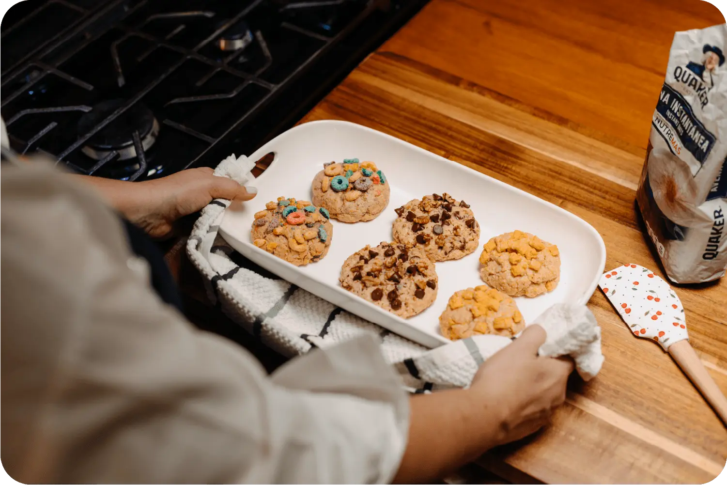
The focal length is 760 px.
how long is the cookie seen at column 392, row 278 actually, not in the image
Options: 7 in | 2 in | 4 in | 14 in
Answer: 4 in
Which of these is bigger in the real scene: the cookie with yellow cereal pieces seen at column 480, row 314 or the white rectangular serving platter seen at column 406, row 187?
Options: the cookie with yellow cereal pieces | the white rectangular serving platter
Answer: the white rectangular serving platter
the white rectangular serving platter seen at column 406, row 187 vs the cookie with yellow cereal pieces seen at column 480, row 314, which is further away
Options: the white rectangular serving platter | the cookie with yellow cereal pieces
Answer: the white rectangular serving platter
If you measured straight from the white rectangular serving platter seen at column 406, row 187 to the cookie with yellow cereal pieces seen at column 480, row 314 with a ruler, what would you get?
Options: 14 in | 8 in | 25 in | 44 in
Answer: 8 in
